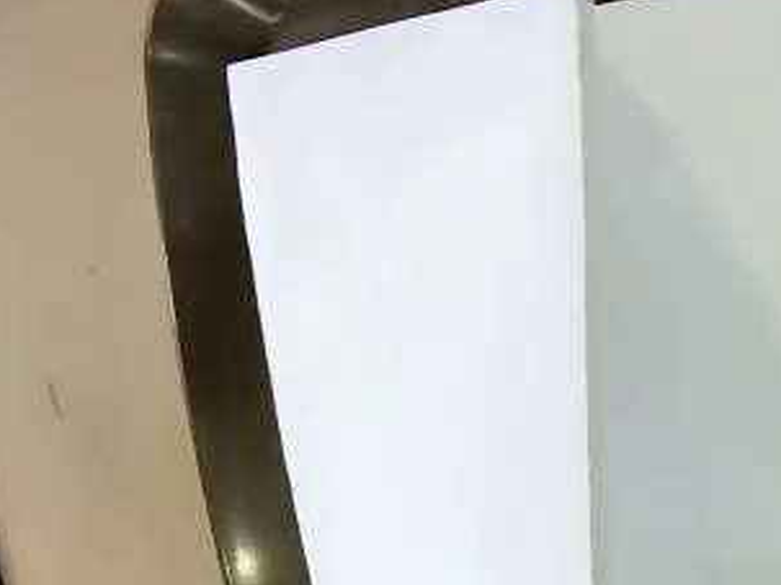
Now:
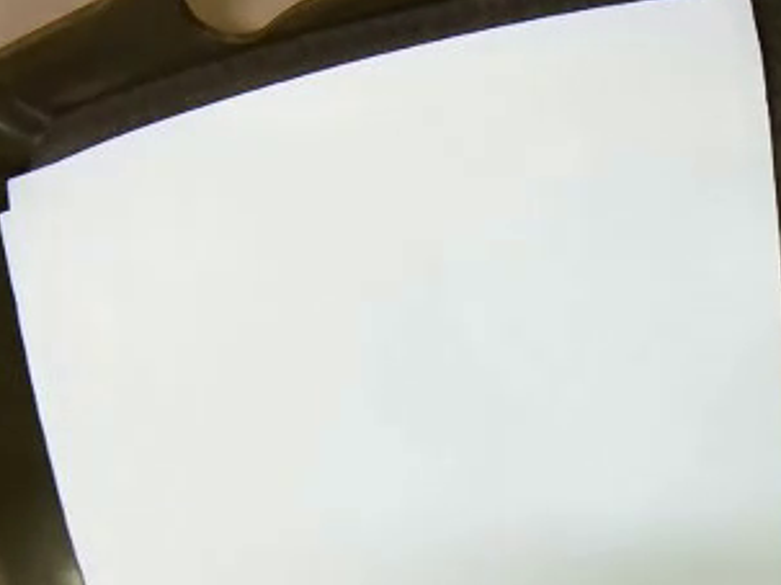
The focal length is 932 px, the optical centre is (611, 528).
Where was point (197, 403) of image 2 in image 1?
[444, 337]
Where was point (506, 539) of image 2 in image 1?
out of view
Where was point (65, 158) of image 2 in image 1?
[304, 45]
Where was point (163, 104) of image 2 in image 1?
out of view
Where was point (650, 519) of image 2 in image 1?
out of view
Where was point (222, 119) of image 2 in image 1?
[489, 14]
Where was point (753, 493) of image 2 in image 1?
out of view
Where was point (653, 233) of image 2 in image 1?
out of view
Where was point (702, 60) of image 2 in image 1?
out of view
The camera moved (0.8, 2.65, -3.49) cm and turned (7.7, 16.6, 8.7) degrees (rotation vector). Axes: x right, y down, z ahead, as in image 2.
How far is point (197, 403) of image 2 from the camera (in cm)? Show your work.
In image 1: (444, 337)
Lens distortion: too large to triangulate
Depth ≈ 22.2 cm
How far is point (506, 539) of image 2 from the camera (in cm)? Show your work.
In image 1: out of view, so can't triangulate
Depth ≈ 20.9 cm
